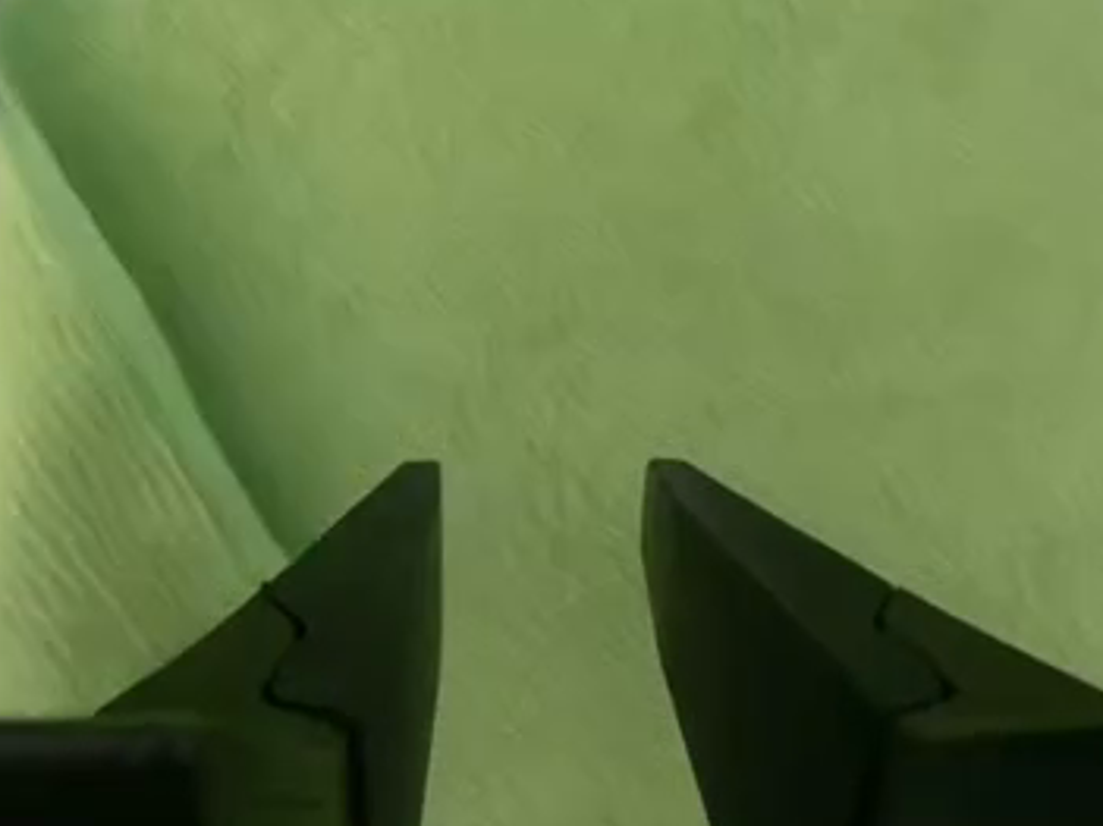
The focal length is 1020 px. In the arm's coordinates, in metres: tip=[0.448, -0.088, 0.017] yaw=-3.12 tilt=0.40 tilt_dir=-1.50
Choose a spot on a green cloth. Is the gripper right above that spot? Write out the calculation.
Green cloth: at (784, 120)
Going straight down, the gripper lands at: (537, 492)
Offset right in the picture: about 0.032 m
Offset up in the picture: about 0.047 m
Picture right, in the arm's axes = (cos(yaw), sin(yaw)) = (cos(-3.12), sin(-3.12)) = (-1.000, -0.022)
Picture up, in the arm's axes = (-sin(yaw), cos(yaw)) = (0.022, -1.000)
Move = offset right * picture right + offset up * picture up = 0.032 * (-1.000, -0.022) + 0.047 * (0.022, -1.000) = (-0.031, -0.048) m
Target = tip + move = (0.448, -0.088) + (-0.031, -0.048) = (0.417, -0.136) m
Length of the move = sqrt((-0.031)^2 + (-0.048)^2) = 0.057 m
Lined up (within 0.02 m)? 0.057 >= 0.02, so no
